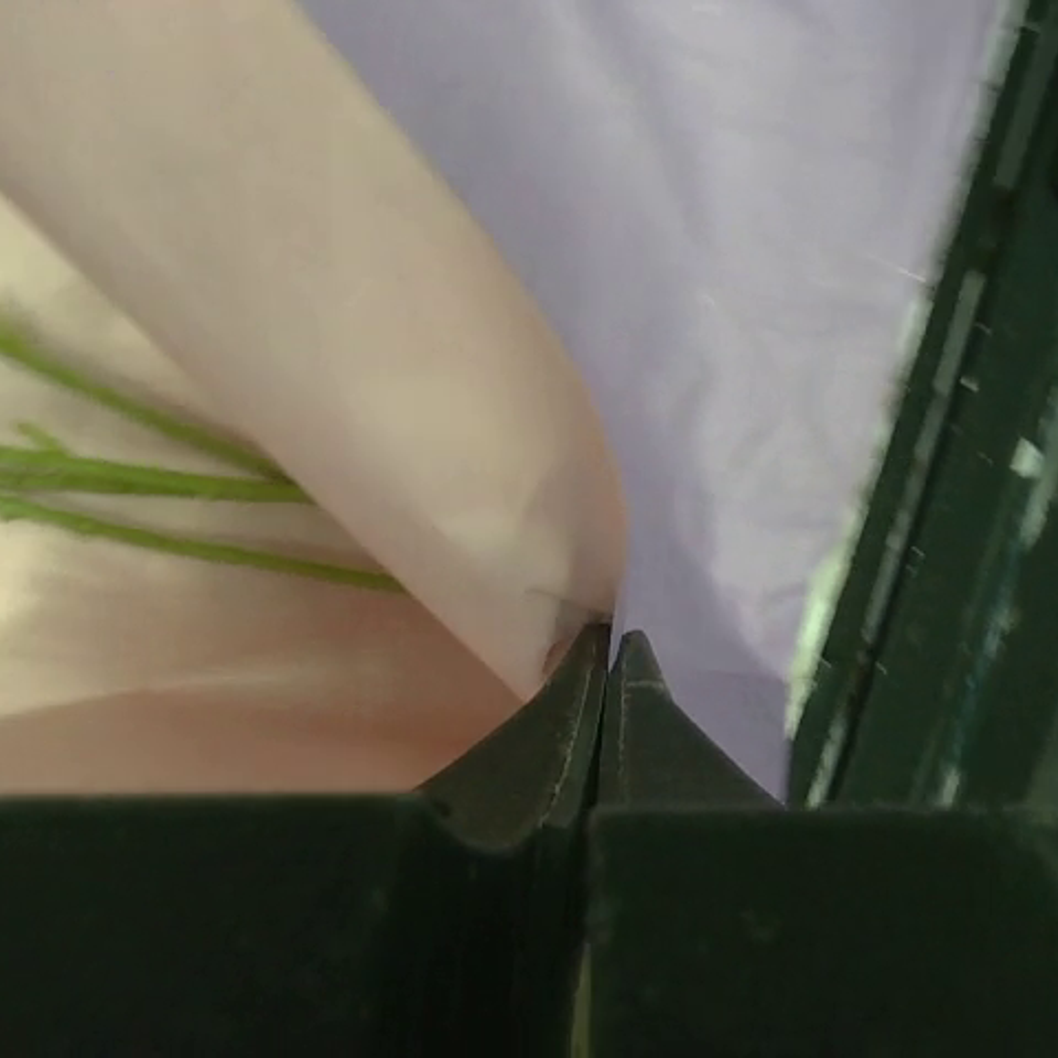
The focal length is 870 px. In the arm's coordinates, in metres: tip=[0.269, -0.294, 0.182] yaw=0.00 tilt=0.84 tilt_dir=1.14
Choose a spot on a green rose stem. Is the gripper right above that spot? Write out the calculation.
Green rose stem: at (9, 508)
Spot straight below the gripper: (429, 539)
Gap right in the picture ≈ -0.118 m
Gap up in the picture ≈ 0.017 m
Picture right, in the arm's axes = (cos(yaw), sin(yaw)) = (cos(0.00), sin(0.00)) = (1.000, 0.000)
Picture up, in the arm's axes = (-sin(yaw), cos(yaw)) = (0.000, 1.000)
Move = gap right * picture right + gap up * picture up = -0.118 * (1.000, 0.000) + 0.017 * (0.000, 1.000) = (-0.118, 0.017) m
New position = tip + move = (0.269, -0.294) + (-0.118, 0.017) = (0.151, -0.277) m
Distance to move = sqrt((-0.118)^2 + 0.017^2) = 0.119 m
Lined up (within 0.02 m)? 0.119 >= 0.02, so no
